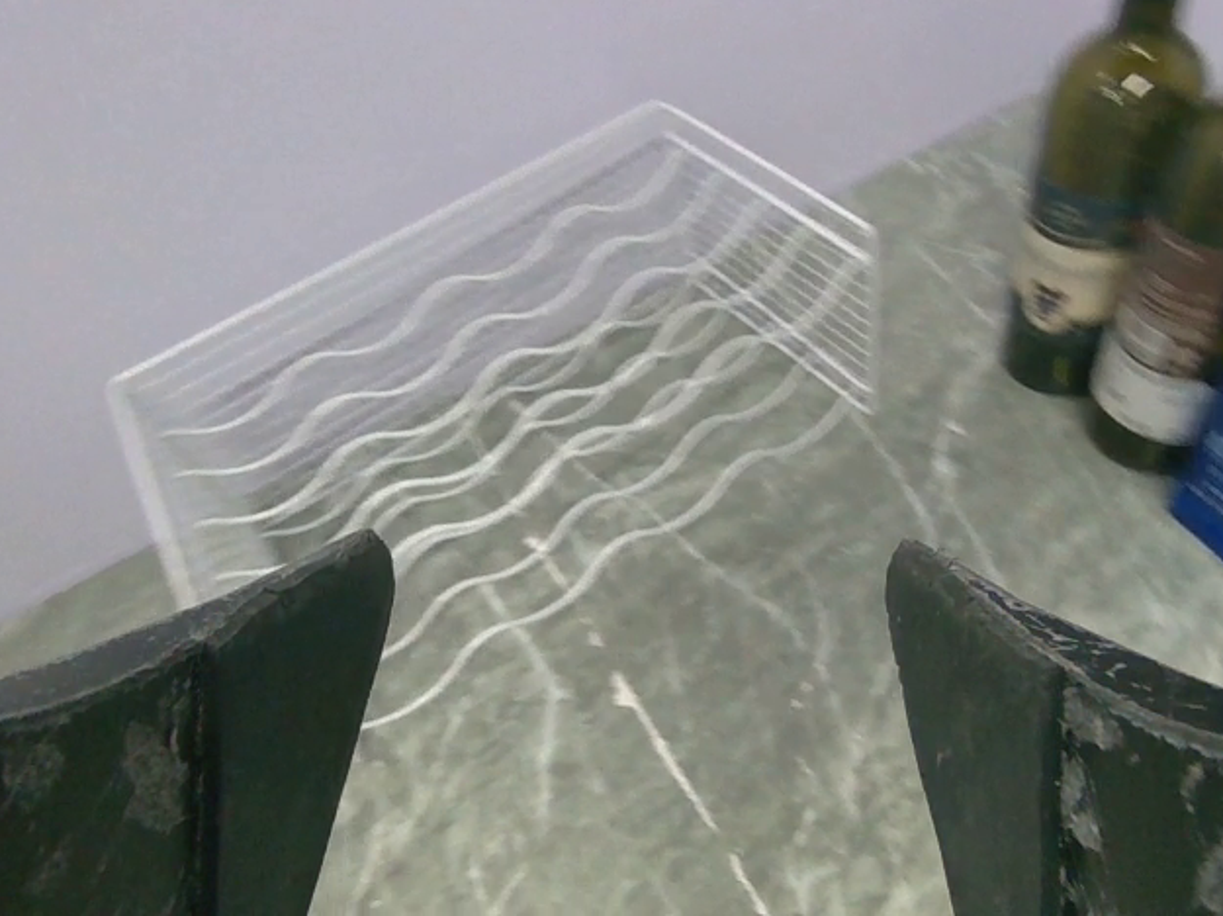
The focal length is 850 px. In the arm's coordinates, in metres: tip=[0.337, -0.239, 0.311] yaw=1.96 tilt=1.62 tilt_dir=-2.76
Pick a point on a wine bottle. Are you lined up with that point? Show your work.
Wine bottle: pixel (1132, 79)
Where the gripper would land, going straight down: below the picture
Offset right in the picture: about 0.205 m
Offset up in the picture: about 0.302 m
Picture right, in the arm's axes = (cos(yaw), sin(yaw)) = (cos(1.96), sin(1.96)) = (-0.379, 0.925)
Picture up, in the arm's axes = (-sin(yaw), cos(yaw)) = (-0.925, -0.379)
Move = offset right * picture right + offset up * picture up = 0.205 * (-0.379, 0.925) + 0.302 * (-0.925, -0.379) = (-0.357, 0.075) m
Goal = tip + move = (0.337, -0.239) + (-0.357, 0.075) = (-0.020, -0.164) m
Distance to move = sqrt((-0.357)^2 + 0.075^2) = 0.365 m
Lined up (within 0.02 m)? 0.365 >= 0.02, so no
